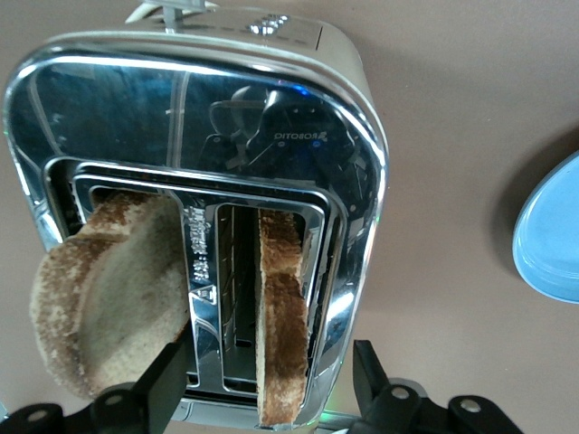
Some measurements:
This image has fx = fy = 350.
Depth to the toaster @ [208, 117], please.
Roughly 11.7 cm.
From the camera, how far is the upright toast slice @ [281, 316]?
Looks like 13.1 cm.
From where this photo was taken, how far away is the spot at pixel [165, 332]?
The camera is 18.6 cm from the spot at pixel [165, 332].
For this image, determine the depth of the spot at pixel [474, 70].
Estimated at 26.6 cm.
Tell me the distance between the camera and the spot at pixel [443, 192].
Close to 32.6 cm.
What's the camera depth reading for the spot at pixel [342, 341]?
The spot at pixel [342, 341] sits about 18.5 cm away.
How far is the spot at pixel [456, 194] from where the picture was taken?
Depth: 32.7 cm.
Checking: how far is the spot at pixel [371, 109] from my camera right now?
12.1 cm or so.
